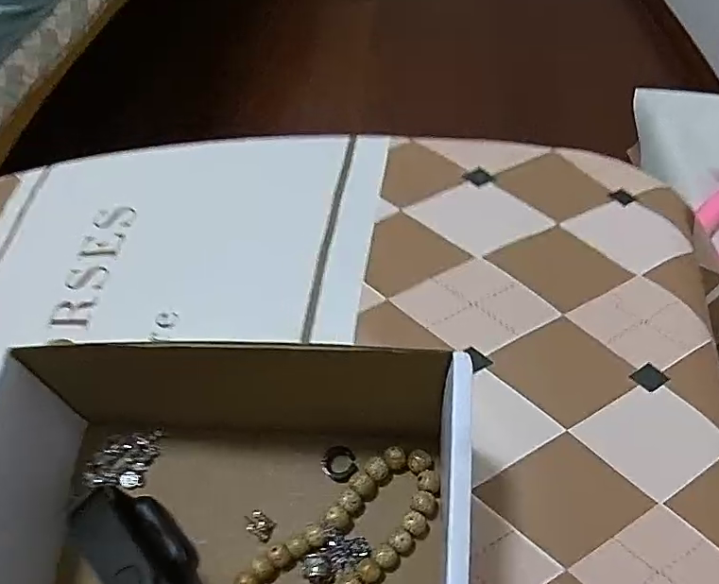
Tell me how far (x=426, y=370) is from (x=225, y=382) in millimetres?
74

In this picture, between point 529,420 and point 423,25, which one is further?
point 423,25

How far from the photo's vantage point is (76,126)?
1247mm

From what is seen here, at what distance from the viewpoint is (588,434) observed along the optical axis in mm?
231

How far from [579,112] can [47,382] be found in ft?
3.687

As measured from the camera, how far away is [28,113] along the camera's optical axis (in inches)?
25.71

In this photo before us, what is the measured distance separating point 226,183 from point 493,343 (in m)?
0.188

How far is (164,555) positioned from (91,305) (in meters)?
0.168

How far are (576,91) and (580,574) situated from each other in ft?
3.818

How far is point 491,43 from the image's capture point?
1276 millimetres

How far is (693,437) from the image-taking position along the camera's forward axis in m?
0.223

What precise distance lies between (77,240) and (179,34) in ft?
4.453

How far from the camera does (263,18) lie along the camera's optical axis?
144.5 cm

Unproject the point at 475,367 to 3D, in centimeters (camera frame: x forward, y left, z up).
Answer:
(25.5, -5.2, -3.3)

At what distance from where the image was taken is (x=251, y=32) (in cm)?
139.8

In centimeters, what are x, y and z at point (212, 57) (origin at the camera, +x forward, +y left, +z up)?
(134.0, 36.9, 59.8)

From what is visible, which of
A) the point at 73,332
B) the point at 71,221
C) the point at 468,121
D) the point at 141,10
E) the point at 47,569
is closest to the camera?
the point at 47,569

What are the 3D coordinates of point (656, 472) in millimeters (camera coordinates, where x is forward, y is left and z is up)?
(216, -126, -73)

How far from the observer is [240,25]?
1.434 m

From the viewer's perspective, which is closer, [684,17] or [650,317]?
[650,317]

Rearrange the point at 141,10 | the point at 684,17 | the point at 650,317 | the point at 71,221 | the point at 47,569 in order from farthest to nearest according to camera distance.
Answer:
1. the point at 141,10
2. the point at 684,17
3. the point at 71,221
4. the point at 650,317
5. the point at 47,569

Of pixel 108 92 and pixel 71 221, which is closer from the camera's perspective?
pixel 71 221

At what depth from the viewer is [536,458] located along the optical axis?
0.227 metres
